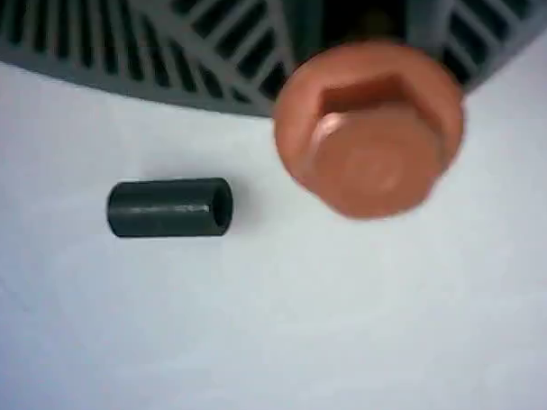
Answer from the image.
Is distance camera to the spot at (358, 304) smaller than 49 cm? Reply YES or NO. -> YES
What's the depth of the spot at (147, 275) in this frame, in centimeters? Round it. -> Somewhere near 21 cm.
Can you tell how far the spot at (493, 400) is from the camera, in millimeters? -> I'd say 252 mm.
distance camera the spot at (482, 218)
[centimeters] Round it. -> Estimated at 28 cm.
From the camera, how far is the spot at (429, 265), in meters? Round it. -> The camera is 0.27 m from the spot at (429, 265).
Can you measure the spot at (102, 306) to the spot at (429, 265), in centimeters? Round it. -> About 20 cm, straight-line.
